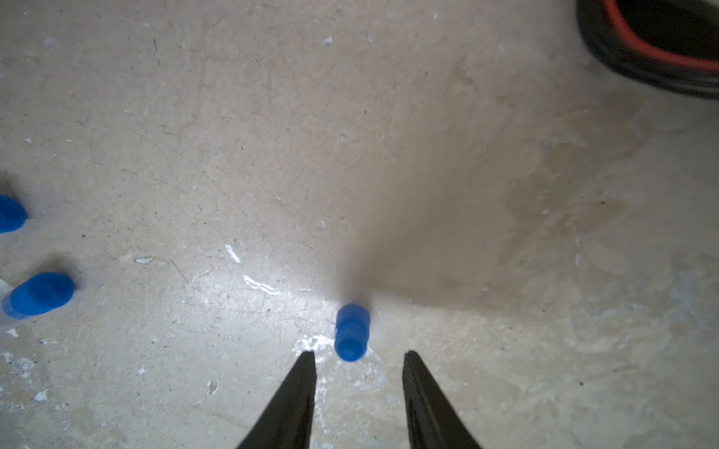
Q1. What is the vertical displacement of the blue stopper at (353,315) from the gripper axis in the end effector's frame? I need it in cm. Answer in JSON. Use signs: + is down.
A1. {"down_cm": -0.3}

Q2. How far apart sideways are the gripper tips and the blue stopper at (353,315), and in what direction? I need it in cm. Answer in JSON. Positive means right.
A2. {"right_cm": -0.3}

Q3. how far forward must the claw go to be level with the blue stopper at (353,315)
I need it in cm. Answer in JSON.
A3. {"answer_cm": 2.1}

